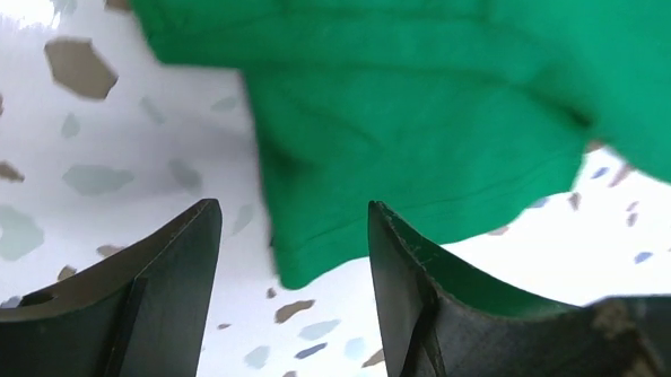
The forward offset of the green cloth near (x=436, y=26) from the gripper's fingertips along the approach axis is fifty-five millimetres.
